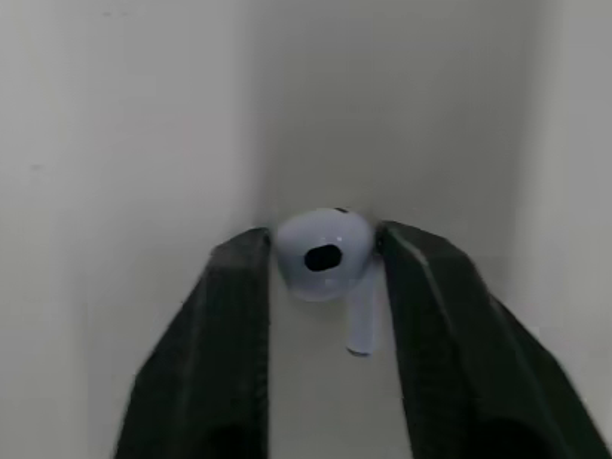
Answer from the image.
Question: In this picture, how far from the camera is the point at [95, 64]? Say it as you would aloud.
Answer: Nine centimetres.

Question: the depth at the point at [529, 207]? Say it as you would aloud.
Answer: Ten centimetres.

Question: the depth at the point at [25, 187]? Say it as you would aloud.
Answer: Nine centimetres.

